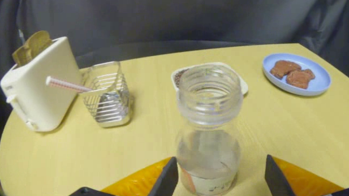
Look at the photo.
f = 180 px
The pale blue plate @ (x=317, y=87) is how far from the camera?
Answer:
I'd say 12.8in.
Q: distance between the pale blue plate @ (x=317, y=87) and the spot at pixel (x=105, y=59)?
Answer:
approx 28.9in
Need the camera-distance difference: the spot at pixel (x=79, y=73) minus the spot at pixel (x=281, y=117).
Answer:
Close to 5.7in.
Can you tell how far the light wooden table @ (x=335, y=134) is from the camera?
Answer:
Somewhere near 8.6in.
Can you tell how much farther the camera is from the spot at pixel (x=139, y=82) than from the spot at pixel (x=244, y=88)?
Answer:
It's 3.1in farther away.
